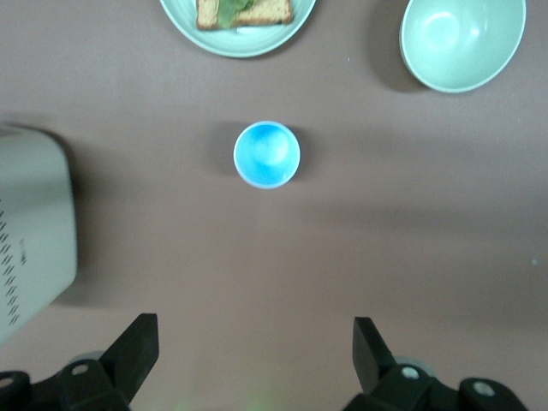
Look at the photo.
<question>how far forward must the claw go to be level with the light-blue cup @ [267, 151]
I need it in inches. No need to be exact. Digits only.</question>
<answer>12</answer>
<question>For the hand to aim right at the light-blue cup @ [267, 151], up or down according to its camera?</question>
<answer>up</answer>
